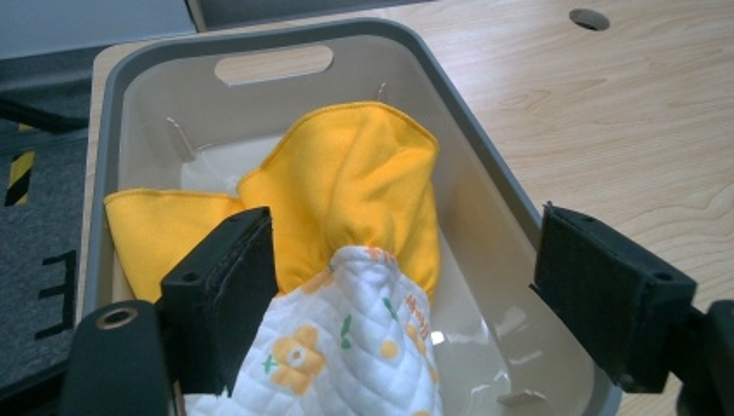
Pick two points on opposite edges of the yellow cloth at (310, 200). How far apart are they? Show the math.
True size ≈ 16.2 cm
Endpoints: (106, 203), (433, 199)
Size in the image = √((433 - 106)² + (203 - 199)²) = 327 px
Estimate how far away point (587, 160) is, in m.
0.322
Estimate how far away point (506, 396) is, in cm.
20.6
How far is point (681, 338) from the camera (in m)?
0.065
